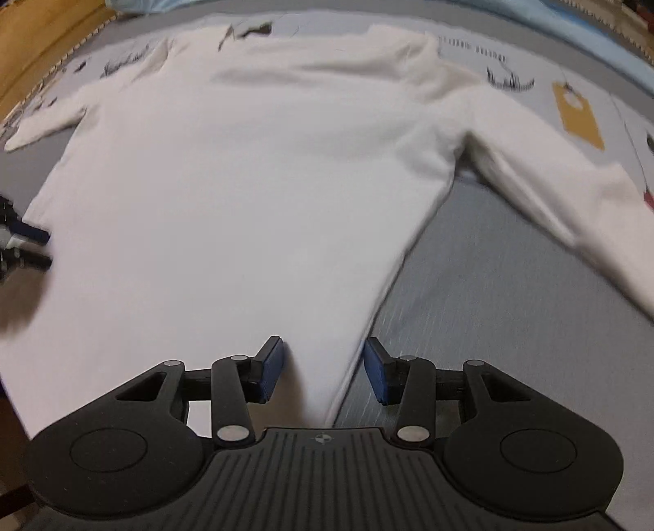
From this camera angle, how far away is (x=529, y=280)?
16.9 centimetres

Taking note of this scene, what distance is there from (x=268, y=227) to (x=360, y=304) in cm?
7.8

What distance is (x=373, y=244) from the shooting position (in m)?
0.18

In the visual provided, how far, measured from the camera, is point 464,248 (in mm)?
183

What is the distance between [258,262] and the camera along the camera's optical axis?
0.19m

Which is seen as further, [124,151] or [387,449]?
[124,151]

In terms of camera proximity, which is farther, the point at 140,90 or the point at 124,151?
the point at 140,90

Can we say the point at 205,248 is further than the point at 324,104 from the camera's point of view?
No

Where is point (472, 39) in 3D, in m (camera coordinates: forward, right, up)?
(0.291, 0.205, 0.327)

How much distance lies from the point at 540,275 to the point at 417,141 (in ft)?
0.43

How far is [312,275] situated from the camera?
0.18 metres

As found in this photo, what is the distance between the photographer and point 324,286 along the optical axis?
17.9 centimetres

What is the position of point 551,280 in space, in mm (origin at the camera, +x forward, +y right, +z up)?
(166, 154, -4)

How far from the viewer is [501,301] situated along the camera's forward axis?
16.6 cm

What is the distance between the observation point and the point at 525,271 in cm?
17.1

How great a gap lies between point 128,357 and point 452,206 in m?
0.25

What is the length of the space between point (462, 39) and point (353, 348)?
42.0 centimetres
